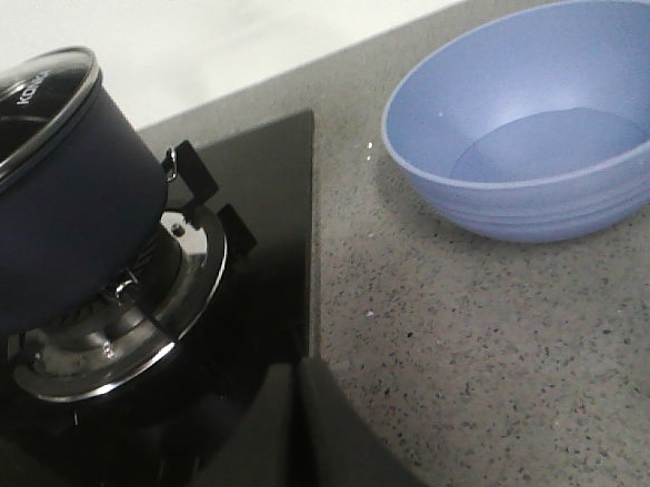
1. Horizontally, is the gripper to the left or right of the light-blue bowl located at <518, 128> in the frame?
Left.
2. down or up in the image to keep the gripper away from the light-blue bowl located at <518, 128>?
Down.
